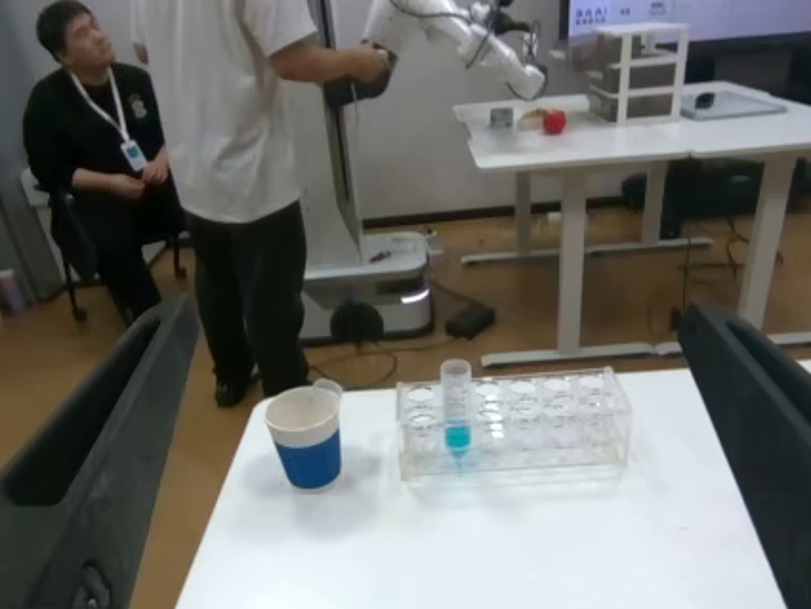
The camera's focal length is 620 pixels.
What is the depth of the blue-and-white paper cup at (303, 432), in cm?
65.1
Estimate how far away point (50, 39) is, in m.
2.07
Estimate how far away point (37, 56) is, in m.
3.11
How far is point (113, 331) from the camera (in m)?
2.74
